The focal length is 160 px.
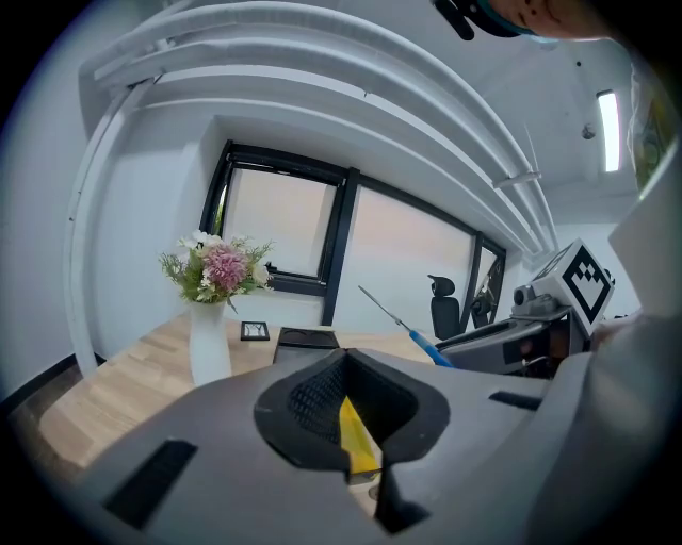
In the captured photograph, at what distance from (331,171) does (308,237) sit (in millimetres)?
517

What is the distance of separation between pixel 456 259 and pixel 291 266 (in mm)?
1707

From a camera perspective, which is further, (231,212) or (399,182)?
(399,182)

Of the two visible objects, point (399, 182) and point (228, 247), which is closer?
point (228, 247)

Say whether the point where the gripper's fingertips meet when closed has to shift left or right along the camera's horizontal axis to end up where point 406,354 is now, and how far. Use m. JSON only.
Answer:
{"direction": "right", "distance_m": 0.279}

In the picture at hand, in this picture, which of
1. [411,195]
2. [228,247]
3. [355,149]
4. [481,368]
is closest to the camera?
[481,368]

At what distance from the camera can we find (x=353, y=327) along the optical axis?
4.021 feet

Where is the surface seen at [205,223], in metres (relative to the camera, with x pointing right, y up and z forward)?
(-0.879, 0.312, 0.824)

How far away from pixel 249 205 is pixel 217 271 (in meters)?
1.090

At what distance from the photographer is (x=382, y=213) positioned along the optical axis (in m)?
1.247

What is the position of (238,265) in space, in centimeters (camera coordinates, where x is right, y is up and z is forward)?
(-15.5, 0.9, 21.5)

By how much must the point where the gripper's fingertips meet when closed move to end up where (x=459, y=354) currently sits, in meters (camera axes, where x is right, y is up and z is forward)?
(0.102, -0.025, 0.011)

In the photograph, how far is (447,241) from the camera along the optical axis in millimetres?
1504

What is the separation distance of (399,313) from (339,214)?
0.969 m

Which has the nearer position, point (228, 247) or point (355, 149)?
point (228, 247)

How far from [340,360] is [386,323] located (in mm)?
1339

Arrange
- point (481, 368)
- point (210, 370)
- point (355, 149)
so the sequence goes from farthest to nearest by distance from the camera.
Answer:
point (355, 149)
point (210, 370)
point (481, 368)

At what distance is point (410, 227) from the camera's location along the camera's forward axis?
134.2 centimetres

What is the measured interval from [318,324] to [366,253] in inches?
25.25

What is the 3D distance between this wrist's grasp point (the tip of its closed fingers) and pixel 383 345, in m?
0.707

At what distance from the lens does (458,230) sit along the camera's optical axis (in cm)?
155.9

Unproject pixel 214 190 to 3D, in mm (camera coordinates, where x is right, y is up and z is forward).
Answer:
(-844, 541, 832)

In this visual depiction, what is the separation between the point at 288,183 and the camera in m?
1.063

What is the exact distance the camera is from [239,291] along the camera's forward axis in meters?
0.231

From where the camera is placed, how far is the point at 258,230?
1.086 metres

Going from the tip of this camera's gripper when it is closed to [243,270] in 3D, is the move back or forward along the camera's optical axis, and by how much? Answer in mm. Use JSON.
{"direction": "forward", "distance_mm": 119}

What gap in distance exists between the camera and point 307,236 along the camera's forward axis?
118.7 cm
